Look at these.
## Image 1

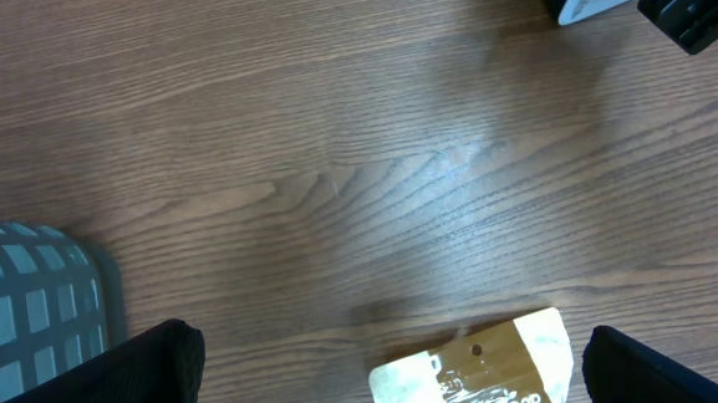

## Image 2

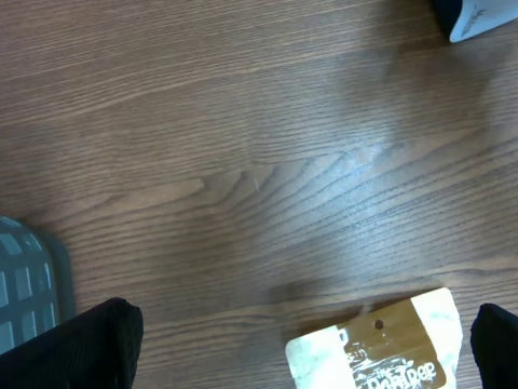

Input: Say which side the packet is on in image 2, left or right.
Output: right
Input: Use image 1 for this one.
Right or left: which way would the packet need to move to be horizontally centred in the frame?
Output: left
